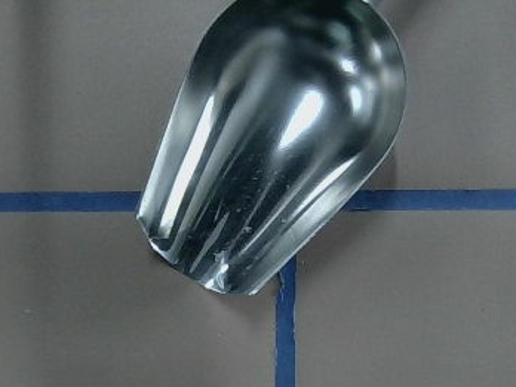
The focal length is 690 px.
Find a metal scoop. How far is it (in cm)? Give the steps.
Location: (291, 106)
Edge pixels: (194, 57), (392, 143)
Size in the image = √((392 - 194)² + (143 - 57)²) = 216 px
True size ≈ 9.6 cm
Distance = focal length × true size / size in the image = 690 × 9.6 / 216 = 30.7 cm
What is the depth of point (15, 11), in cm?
35.2
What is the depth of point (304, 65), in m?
0.31
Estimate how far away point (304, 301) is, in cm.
34.2
